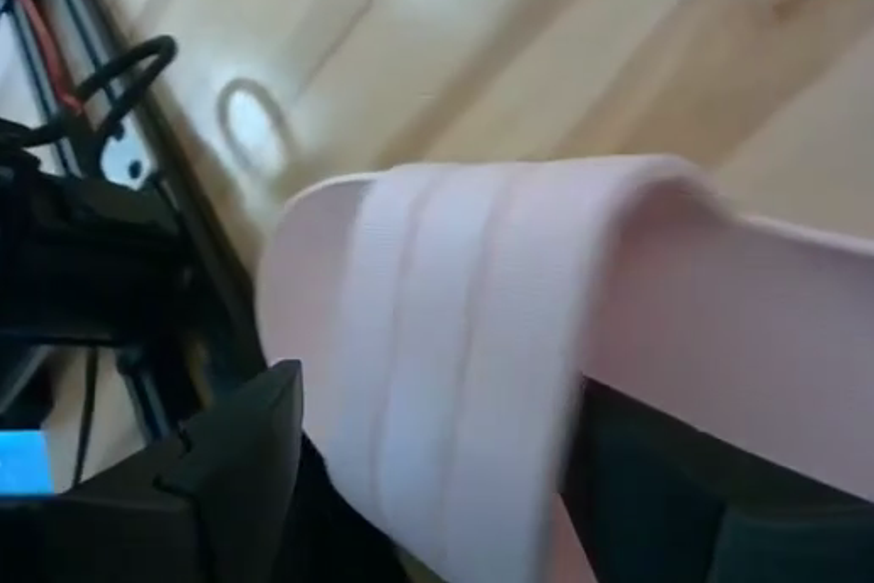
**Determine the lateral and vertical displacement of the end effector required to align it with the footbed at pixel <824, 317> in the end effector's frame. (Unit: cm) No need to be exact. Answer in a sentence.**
The horizontal and vertical correction to target the footbed at pixel <824, 317> is 9 cm to the right and 1 cm up.

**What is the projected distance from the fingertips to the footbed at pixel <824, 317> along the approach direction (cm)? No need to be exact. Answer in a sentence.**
In the gripper's forward direction, the gap from the tips to the footbed at pixel <824, 317> measures 2 cm.

